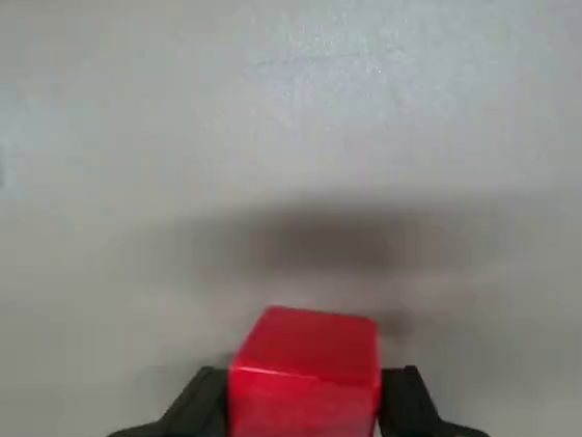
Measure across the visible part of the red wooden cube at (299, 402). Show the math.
Physical size ≈ 4.4 cm
Endpoints: (228, 394), (376, 412)
Size in pixels = √((376 - 228)² + (412 - 394)²) = 149 px
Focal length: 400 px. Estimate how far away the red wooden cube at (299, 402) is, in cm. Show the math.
Depth = focal length · physical size / size in pixels = 400 · 4.4 / 149 = 11.8 cm
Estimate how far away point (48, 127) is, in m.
0.16
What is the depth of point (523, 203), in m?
0.16
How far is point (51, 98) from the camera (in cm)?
15.7
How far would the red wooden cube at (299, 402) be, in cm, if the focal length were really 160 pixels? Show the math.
Depth = focal length · physical size / size in pixels = 160 · 4.4 / 149 = 4.7 cm
